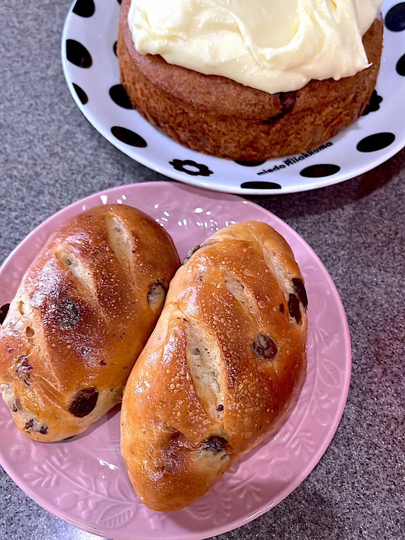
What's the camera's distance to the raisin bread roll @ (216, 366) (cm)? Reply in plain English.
The raisin bread roll @ (216, 366) appears at a camera distance of 27cm.
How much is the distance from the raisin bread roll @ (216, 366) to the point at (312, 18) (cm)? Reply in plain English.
Between the raisin bread roll @ (216, 366) and the point at (312, 18), the distance is 18cm.
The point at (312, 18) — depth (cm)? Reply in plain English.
The depth of the point at (312, 18) is 31cm.
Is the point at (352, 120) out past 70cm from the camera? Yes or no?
no
